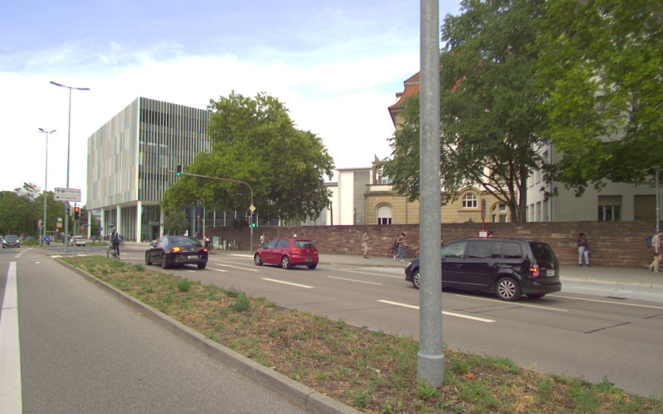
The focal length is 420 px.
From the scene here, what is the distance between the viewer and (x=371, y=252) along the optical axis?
3042 cm

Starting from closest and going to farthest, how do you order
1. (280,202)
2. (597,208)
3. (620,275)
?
(620,275)
(597,208)
(280,202)

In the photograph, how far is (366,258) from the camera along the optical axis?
28.4 meters

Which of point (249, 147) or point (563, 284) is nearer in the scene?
point (563, 284)

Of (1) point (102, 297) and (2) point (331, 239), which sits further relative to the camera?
(2) point (331, 239)

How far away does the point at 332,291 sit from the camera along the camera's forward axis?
1193cm

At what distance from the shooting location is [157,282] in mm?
11276

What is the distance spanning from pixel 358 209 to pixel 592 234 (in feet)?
169

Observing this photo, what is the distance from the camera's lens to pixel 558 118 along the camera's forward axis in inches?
686

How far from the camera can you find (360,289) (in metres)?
12.9

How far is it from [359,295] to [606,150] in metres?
15.8

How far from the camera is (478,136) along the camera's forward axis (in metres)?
20.2

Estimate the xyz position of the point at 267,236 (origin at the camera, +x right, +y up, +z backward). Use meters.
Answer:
(-6.05, -2.61, -38.69)

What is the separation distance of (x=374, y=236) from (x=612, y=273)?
1459 cm

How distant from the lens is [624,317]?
927 centimetres

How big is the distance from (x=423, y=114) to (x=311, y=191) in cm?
4240

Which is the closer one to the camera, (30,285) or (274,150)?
(30,285)

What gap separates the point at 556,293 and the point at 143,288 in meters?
10.1

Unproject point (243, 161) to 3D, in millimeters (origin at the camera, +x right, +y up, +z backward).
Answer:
(-8270, 4155, -38918)

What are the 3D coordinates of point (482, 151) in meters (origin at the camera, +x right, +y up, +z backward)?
(7.14, 2.54, -20.89)

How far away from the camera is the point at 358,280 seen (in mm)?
15863

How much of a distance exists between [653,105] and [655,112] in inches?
99.5

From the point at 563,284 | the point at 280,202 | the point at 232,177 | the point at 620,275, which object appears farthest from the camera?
the point at 280,202
